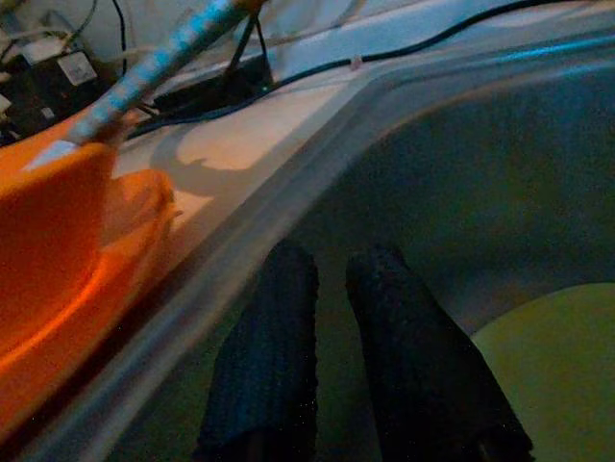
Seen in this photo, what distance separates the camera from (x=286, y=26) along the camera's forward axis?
391 millimetres

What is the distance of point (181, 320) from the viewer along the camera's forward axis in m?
0.14

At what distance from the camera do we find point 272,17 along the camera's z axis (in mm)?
391

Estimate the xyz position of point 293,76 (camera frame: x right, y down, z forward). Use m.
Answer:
(-0.012, -0.145, 0.371)

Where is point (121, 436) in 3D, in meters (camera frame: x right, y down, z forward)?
(-0.054, 0.061, 0.111)

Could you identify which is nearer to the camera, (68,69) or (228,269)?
(228,269)

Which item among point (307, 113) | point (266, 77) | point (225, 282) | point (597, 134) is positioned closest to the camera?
point (225, 282)

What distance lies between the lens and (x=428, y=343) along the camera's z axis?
64mm

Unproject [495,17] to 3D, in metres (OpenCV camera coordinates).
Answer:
(0.146, -0.160, 0.292)

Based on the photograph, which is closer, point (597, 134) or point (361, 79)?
point (597, 134)

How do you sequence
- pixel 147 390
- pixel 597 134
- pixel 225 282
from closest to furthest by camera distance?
pixel 147 390, pixel 225 282, pixel 597 134

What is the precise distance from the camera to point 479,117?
0.23 metres

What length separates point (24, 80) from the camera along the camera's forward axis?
0.49 m

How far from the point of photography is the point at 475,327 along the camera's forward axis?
0.871ft

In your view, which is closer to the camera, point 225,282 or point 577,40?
point 225,282

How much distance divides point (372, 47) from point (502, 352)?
0.899 ft

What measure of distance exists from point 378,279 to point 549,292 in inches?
9.77

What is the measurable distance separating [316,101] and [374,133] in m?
0.10

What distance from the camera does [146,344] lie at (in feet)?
0.43

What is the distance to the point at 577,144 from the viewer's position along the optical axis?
0.22 m

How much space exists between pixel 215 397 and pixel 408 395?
0.03m

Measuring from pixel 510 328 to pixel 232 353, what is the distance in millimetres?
248

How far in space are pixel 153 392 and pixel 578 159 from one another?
0.25 meters
